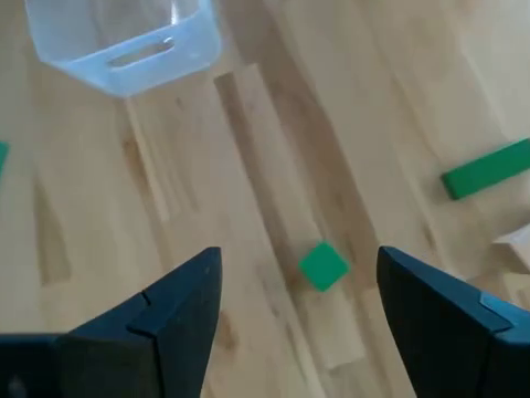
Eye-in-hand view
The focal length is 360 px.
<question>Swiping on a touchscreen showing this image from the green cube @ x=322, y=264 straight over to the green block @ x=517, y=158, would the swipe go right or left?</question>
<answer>right</answer>
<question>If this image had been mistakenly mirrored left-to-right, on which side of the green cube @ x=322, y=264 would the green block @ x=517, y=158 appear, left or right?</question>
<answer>left</answer>
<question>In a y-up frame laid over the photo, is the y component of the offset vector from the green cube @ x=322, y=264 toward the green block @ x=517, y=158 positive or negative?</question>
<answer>positive</answer>
